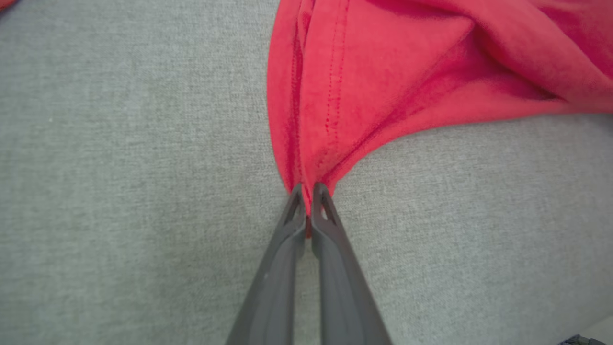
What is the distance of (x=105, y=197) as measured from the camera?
0.083 meters

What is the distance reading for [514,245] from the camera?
0.374ft

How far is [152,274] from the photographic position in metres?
0.081

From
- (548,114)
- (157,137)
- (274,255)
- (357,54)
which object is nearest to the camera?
(274,255)

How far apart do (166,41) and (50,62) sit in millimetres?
48

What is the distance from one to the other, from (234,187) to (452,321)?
0.357ft

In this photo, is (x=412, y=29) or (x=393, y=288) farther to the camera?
(x=412, y=29)

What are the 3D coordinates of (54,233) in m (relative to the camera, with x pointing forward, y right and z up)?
(0.076, -0.086, -0.023)

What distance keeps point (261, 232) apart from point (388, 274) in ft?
0.180

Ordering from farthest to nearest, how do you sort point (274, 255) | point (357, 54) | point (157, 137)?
point (357, 54) > point (157, 137) > point (274, 255)

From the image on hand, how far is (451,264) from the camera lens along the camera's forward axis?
4.08 inches

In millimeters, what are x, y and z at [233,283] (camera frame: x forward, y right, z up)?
(85, -26, -43)

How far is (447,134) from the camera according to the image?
11.8 cm

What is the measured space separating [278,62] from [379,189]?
0.076 metres

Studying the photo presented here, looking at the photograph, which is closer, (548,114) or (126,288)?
(126,288)

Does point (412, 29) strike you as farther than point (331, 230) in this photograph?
Yes

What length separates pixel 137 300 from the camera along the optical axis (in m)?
0.079

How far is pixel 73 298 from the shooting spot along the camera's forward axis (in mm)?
74

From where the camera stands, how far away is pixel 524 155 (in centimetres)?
12.7

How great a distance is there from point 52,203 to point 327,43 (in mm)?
128

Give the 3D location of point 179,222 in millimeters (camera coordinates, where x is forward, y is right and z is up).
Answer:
(86, -46, -21)

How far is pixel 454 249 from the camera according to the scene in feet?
0.346
